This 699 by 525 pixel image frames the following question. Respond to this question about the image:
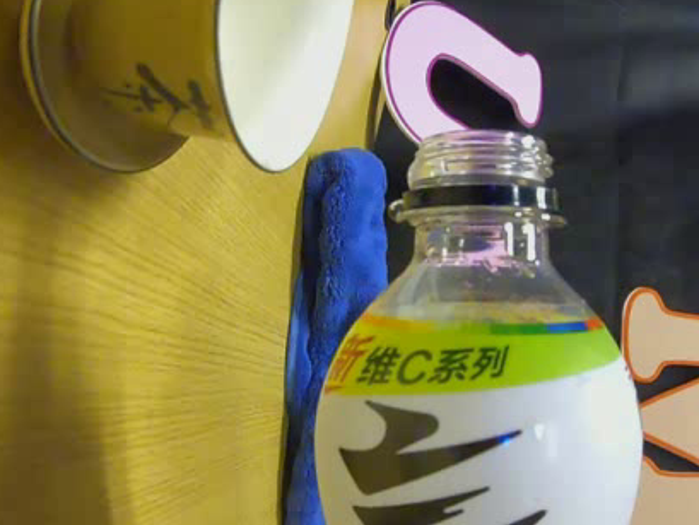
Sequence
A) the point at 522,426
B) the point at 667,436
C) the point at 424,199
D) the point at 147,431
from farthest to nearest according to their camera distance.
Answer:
the point at 667,436, the point at 147,431, the point at 424,199, the point at 522,426

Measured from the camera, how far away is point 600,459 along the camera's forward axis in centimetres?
7.1

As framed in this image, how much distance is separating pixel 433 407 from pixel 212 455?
0.791 ft

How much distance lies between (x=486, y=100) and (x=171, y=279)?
1.992ft

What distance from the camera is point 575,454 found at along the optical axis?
7.0 centimetres

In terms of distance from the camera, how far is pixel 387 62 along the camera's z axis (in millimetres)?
651

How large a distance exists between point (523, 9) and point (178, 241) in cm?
75.6

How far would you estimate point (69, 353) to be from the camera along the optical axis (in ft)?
0.523

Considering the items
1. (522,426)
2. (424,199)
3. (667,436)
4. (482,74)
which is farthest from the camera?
(482,74)

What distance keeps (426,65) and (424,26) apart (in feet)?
0.224

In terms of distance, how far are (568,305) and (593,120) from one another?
68.8cm

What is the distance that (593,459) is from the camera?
0.233 feet

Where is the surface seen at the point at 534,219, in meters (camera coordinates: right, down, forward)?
(0.032, -0.009, 0.093)

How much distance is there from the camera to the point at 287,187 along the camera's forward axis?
393 mm

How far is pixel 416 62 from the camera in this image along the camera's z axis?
676 mm

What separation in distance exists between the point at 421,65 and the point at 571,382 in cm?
68.6

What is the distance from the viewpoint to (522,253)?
3.64 inches

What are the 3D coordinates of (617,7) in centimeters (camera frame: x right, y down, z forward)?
(37.7, -48.1, 70.7)

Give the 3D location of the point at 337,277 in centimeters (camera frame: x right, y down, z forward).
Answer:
(-0.9, 1.3, 41.6)

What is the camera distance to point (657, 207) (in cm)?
62.2

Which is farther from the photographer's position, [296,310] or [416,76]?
[416,76]

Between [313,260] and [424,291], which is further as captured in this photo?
[313,260]

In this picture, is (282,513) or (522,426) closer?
(522,426)
